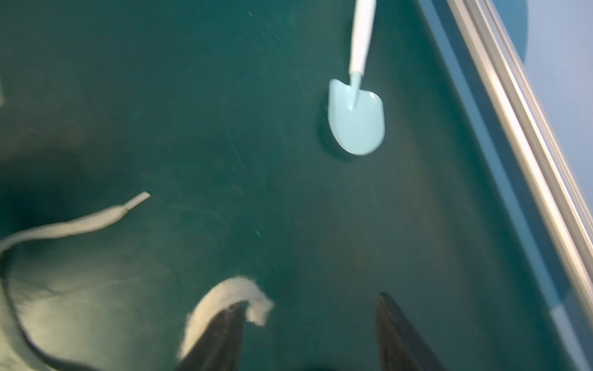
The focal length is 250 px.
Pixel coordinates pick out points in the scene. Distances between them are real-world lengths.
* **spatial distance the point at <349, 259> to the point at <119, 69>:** 27.6 centimeters
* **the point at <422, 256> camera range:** 28.2 centimeters
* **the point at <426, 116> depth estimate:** 32.7 centimeters
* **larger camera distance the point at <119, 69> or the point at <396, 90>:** the point at <396, 90>
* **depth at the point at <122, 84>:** 22.7 centimeters
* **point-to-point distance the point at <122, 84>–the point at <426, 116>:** 35.1 centimeters
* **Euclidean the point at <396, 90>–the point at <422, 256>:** 19.7 centimeters
